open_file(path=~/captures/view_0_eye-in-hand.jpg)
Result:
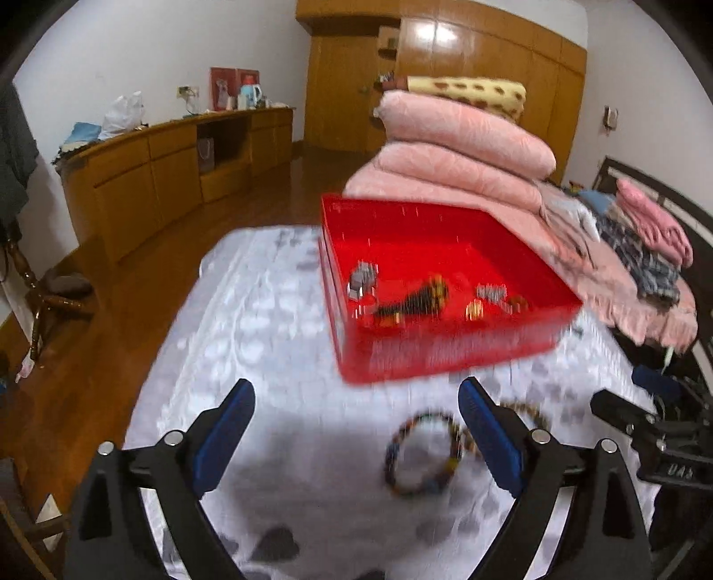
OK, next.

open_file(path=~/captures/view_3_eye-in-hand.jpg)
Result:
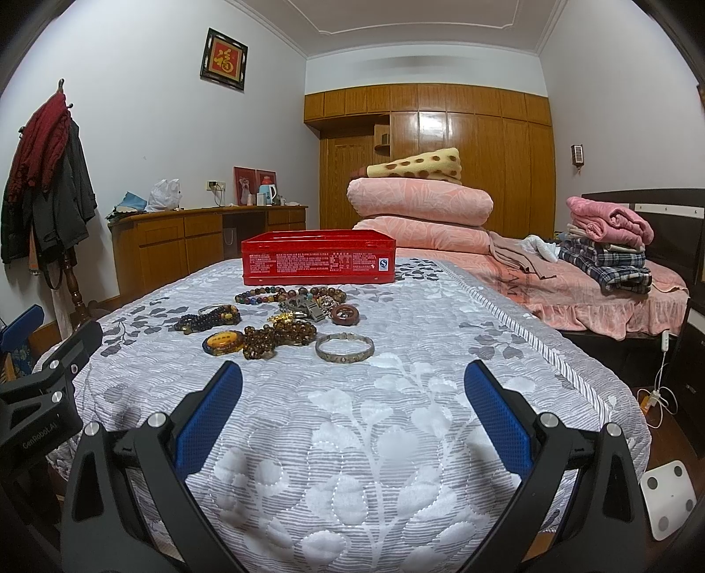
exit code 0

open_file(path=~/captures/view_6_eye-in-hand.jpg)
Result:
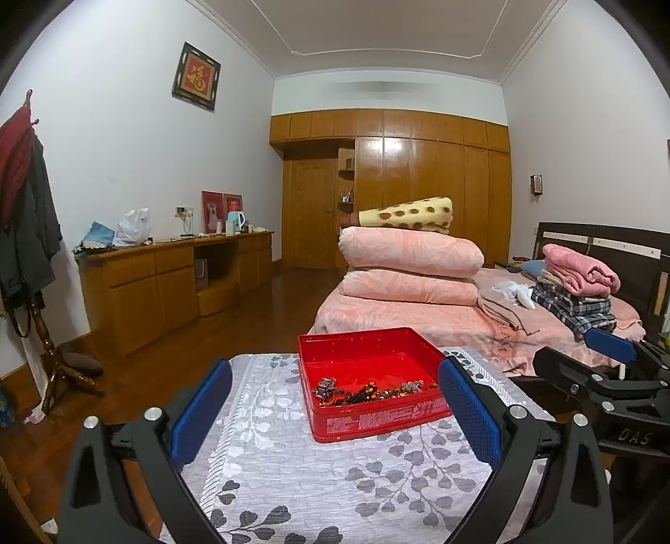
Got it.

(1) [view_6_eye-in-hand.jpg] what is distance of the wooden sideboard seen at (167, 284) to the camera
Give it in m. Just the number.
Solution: 1.439
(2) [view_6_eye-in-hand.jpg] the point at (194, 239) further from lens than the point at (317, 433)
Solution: Yes
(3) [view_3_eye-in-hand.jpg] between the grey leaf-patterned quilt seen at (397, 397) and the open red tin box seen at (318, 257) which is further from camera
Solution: open red tin box
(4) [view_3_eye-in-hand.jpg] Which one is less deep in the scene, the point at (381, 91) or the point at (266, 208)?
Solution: point at (266, 208)
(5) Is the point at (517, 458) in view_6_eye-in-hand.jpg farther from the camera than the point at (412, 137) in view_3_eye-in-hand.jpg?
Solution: No
